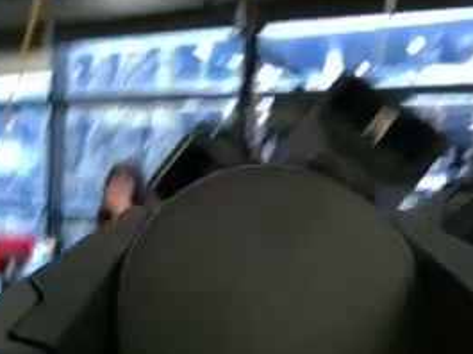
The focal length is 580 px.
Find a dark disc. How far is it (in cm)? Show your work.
Location: (268, 331)
Edges: (118, 307), (411, 307)
Size in pixels = 411 - 118 = 293 px
True size ≈ 4.2 cm
Distance from the camera = focal length · true size / size in pixels = 580 · 4.2 / 293 = 8.3 cm
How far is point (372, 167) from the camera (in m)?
0.26
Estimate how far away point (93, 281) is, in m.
0.07
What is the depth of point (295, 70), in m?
3.51
